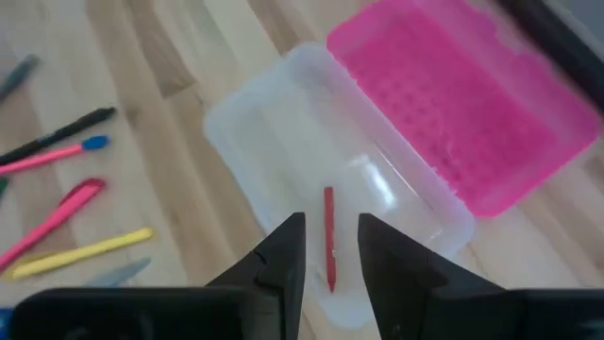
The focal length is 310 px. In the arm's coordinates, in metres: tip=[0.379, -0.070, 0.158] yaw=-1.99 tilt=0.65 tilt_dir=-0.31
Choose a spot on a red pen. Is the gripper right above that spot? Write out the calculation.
Red pen: at (328, 235)
Spot straight below the gripper: (331, 248)
Offset right in the picture ≈ -0.003 m
Offset up in the picture ≈ 0.011 m
Picture right, in the arm's axes = (cos(yaw), sin(yaw)) = (cos(-1.99), sin(-1.99)) = (-0.407, -0.913)
Picture up, in the arm's axes = (-sin(yaw), cos(yaw)) = (0.913, -0.407)
Move = offset right * picture right + offset up * picture up = -0.003 * (-0.407, -0.913) + 0.011 * (0.913, -0.407) = (0.011, -0.002) m
Target = tip + move = (0.379, -0.070) + (0.011, -0.002) = (0.390, -0.072) m
Distance to move = sqrt(0.011^2 + (-0.002)^2) = 0.011 m
Lined up (within 0.02 m)? 0.011 < 0.02, so yes
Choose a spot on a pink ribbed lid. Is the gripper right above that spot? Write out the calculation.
Pink ribbed lid: at (453, 123)
Spot straight below the gripper: (331, 248)
Offset right in the picture ≈ 0.116 m
Offset up in the picture ≈ 0.113 m
Picture right, in the arm's axes = (cos(yaw), sin(yaw)) = (cos(-1.99), sin(-1.99)) = (-0.407, -0.913)
Picture up, in the arm's axes = (-sin(yaw), cos(yaw)) = (0.913, -0.407)
Move = offset right * picture right + offset up * picture up = 0.116 * (-0.407, -0.913) + 0.113 * (0.913, -0.407) = (0.056, -0.152) m
Target = tip + move = (0.379, -0.070) + (0.056, -0.152) = (0.435, -0.222) m
Distance to move = sqrt(0.056^2 + (-0.152)^2) = 0.162 m
Lined up (within 0.02 m)? 0.162 >= 0.02, so no
